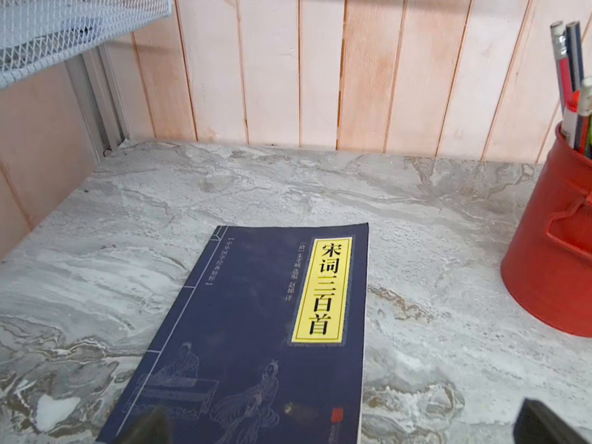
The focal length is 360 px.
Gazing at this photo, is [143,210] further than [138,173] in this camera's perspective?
No

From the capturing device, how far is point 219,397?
0.19m

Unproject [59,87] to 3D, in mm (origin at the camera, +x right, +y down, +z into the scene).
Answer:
(-244, -134, 412)

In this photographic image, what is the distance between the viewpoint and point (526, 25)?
366 mm

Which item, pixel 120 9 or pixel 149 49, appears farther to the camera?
pixel 149 49

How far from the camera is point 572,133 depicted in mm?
191

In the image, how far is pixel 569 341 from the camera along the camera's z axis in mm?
227

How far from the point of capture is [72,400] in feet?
0.71

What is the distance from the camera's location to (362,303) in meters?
0.23

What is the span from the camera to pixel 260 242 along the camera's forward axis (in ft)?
0.96

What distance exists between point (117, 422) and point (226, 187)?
223mm

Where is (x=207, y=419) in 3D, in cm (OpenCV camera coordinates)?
(-4.2, 9.0, 18.6)

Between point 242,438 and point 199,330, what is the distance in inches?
2.81

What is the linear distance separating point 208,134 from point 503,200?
0.36 meters

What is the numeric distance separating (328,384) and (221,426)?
0.05 m

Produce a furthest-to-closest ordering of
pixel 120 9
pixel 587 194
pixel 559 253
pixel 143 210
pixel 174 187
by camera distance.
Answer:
pixel 174 187, pixel 143 210, pixel 120 9, pixel 559 253, pixel 587 194

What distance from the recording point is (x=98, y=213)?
1.140 feet

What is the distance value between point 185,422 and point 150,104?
375 millimetres

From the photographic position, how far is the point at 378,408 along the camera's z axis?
20.4 cm

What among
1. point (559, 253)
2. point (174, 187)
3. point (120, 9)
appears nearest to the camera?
point (559, 253)

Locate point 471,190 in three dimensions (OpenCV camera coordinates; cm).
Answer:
(18.9, -3.2, 36.5)

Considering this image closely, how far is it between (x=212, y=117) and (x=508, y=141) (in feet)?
1.24
